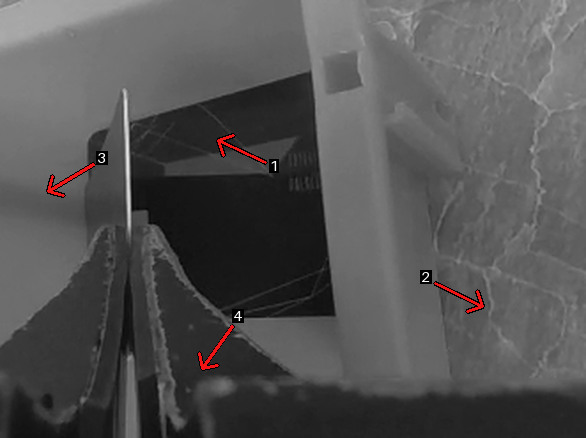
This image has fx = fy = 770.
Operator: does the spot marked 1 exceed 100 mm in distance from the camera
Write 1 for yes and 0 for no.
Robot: 1
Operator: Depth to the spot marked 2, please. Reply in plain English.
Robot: Along the camera's viewing axis, the spot marked 2 is 194 mm out.
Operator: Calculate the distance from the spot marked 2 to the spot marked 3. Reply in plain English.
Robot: distance from the spot marked 2 to the spot marked 3 is roughly 119 mm
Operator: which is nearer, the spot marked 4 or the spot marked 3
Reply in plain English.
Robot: Of the spot marked 4 and the spot marked 3, the camera is closer to the spot marked 4.
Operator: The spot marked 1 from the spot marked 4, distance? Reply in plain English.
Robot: The distance of the spot marked 1 from the spot marked 4 is about 129 mm.
